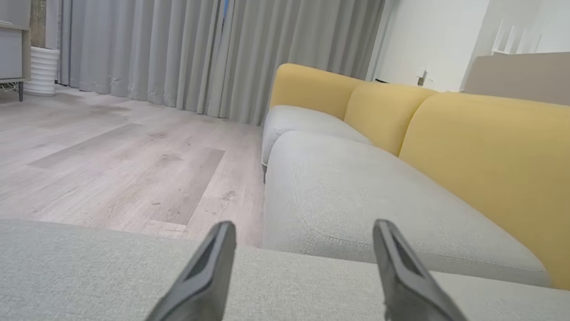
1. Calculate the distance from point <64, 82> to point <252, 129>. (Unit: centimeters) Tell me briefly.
Measured in 3D, the distance from point <64, 82> to point <252, 129> is 187.4 cm.
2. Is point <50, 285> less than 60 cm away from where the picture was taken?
Yes
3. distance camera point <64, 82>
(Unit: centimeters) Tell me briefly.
The distance between the lens and point <64, 82> is 351.0 cm.
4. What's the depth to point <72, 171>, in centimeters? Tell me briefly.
From the viewpoint of this photo, point <72, 171> is 150.1 cm away.
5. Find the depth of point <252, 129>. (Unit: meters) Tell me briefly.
From where the picture was taken, point <252, 129> is about 3.421 m away.
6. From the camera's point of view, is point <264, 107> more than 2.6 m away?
Yes
